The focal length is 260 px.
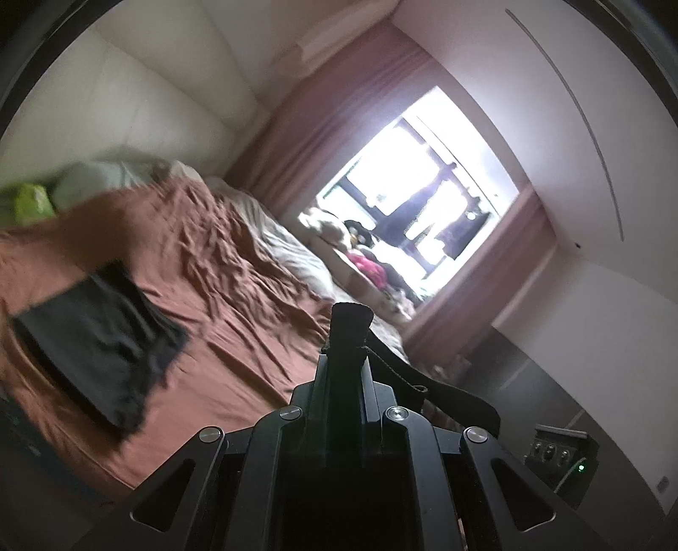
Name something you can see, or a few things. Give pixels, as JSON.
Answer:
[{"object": "dark folded garment", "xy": [98, 339]}, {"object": "window ledge", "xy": [354, 277]}]

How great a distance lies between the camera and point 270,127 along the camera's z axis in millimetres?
1336

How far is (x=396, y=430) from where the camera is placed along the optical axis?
0.241 feet

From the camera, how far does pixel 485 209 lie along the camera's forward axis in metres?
2.19

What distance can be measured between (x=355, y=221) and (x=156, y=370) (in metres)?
2.16

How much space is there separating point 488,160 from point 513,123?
56.3 cm

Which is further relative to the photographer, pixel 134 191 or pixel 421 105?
pixel 421 105

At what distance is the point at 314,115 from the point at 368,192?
37.72 inches

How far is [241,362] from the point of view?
1.711ft

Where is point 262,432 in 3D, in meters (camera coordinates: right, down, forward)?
(-0.024, 0.043, 0.070)

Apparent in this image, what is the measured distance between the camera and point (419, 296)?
233.1 centimetres

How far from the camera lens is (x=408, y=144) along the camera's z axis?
1.97 m

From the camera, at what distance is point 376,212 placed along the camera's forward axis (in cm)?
227.4

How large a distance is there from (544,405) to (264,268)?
80.39 inches

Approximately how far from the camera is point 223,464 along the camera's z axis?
0.06m

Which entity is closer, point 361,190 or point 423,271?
point 361,190

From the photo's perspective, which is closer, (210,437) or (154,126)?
(210,437)

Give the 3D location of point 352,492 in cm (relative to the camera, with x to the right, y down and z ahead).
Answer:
(0.4, 6.2, 6.4)
